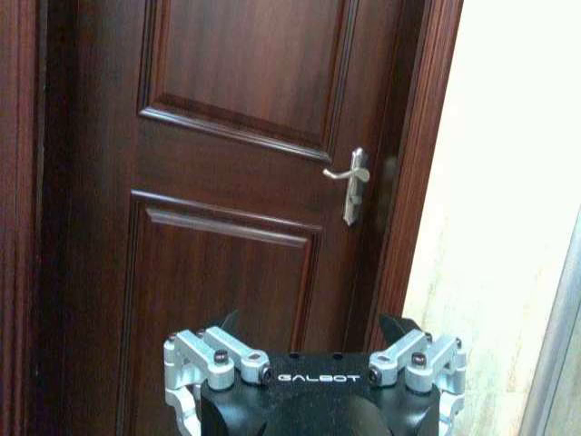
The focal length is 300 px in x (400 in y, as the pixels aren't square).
[request] What's the distance from my viewpoint to pixel (143, 139)?
[reply] 65.6 centimeters
[request] Now find how far pixel (143, 139) is from pixel (111, 218).
[reply] 15.4 centimeters
[request] Answer this for the image: pixel (38, 145) closer to the camera than pixel (111, 218)? Answer yes or no.
[reply] yes
[request] How much distance separates the camera from pixel (191, 185)?
[reply] 69.2 centimeters
[request] Estimate depth: pixel (160, 211).
[reply] 68.7 centimeters
[request] What is the depth value of pixel (557, 73)?
[reply] 73.6 centimeters
[request] Distance from camera to pixel (518, 148): does it exceed 100 centimeters? Answer yes or no.
[reply] no
[request] Estimate the real-world distance between pixel (518, 148) and pixel (38, 145).
[reply] 105.2 centimeters
